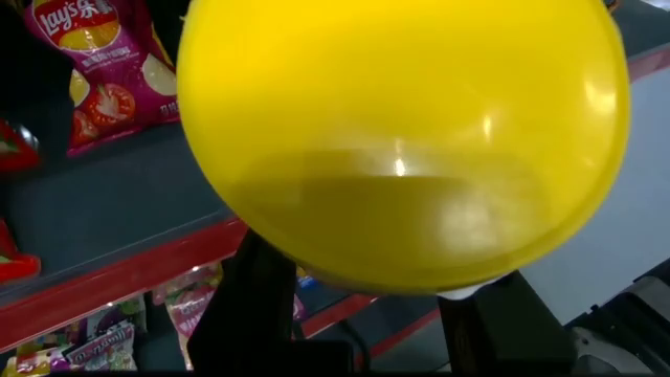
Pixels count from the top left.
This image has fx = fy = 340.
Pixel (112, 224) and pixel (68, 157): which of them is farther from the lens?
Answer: pixel (68, 157)
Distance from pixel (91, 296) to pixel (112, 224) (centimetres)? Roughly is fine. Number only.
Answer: 7
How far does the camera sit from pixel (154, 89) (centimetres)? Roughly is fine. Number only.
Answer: 38
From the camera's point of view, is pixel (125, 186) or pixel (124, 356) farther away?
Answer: pixel (124, 356)
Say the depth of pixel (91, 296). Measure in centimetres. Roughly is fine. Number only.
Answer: 30
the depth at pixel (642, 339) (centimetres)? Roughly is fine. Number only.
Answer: 40
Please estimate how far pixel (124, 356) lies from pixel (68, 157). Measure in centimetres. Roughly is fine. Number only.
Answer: 41
